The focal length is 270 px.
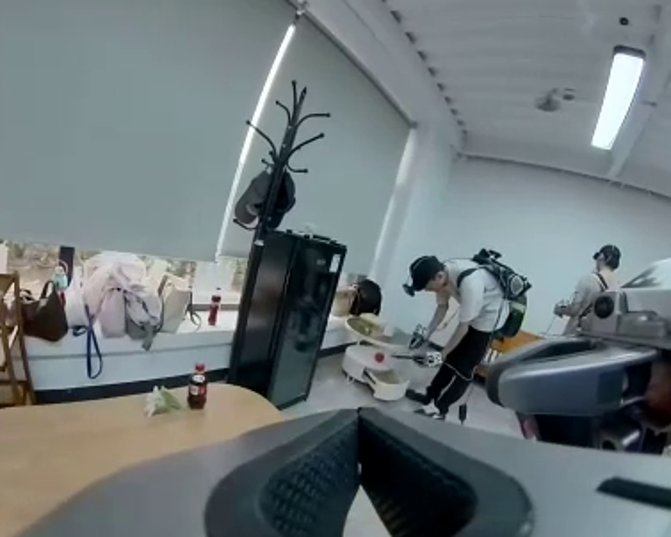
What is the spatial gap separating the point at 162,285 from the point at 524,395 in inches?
65.85

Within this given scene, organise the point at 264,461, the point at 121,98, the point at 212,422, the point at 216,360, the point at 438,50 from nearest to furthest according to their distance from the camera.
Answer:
the point at 264,461, the point at 212,422, the point at 121,98, the point at 216,360, the point at 438,50

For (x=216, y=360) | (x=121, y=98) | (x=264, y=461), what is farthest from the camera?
(x=216, y=360)

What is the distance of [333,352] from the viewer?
99.10 inches

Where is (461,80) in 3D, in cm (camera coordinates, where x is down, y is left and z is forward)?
(-185.6, -121.6, 216.3)

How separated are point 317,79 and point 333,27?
1.349 ft

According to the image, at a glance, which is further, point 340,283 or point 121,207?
point 340,283

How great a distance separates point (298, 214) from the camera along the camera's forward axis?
6.465 feet

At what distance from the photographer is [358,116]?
213.0 centimetres

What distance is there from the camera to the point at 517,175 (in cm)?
279.9

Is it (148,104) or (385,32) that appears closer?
(148,104)

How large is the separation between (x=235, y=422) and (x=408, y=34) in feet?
9.342

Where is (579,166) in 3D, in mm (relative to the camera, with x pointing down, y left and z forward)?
(-1202, -2796, 2313)

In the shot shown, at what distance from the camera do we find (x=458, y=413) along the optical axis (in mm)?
1917

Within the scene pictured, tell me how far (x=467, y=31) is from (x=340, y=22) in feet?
3.197

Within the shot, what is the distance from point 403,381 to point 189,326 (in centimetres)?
156.6

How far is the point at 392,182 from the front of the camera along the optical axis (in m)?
2.759

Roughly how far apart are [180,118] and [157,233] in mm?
637

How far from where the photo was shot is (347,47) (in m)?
1.729

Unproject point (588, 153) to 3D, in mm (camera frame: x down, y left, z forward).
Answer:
(-1355, -2909, 2240)

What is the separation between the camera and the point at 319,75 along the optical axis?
1.734m

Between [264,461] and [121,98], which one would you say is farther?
[121,98]

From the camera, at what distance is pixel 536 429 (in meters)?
0.143
